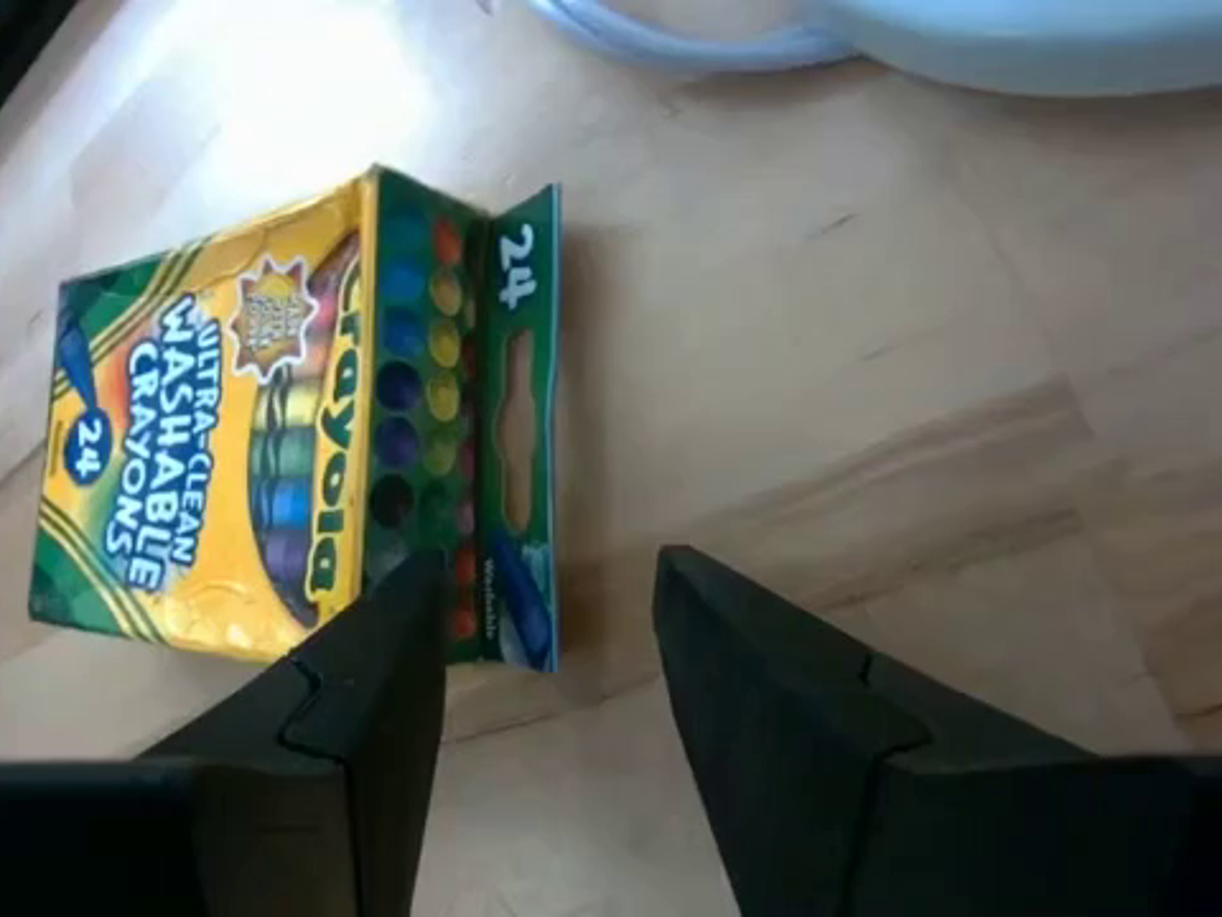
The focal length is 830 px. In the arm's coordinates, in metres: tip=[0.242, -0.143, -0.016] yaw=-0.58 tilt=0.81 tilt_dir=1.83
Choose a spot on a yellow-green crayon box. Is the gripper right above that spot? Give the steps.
Yellow-green crayon box: at (268, 454)
Spot straight below the gripper: (576, 594)
Offset right in the picture ≈ -0.041 m
Offset up in the picture ≈ 0.020 m
Picture right, in the arm's axes = (cos(yaw), sin(yaw)) = (cos(-0.58), sin(-0.58)) = (0.836, -0.548)
Picture up, in the arm's axes = (-sin(yaw), cos(yaw)) = (0.548, 0.836)
Move = offset right × picture right + offset up × picture up = -0.041 × (0.836, -0.548) + 0.020 × (0.548, 0.836) = (-0.023, 0.039) m
New position = tip + move = (0.242, -0.143) + (-0.023, 0.039) = (0.219, -0.104) m
Length of the move = √((-0.023)² + 0.039²) = 0.045 m
Lined up (within 0.02 m)? 0.045 ≥ 0.02, so no
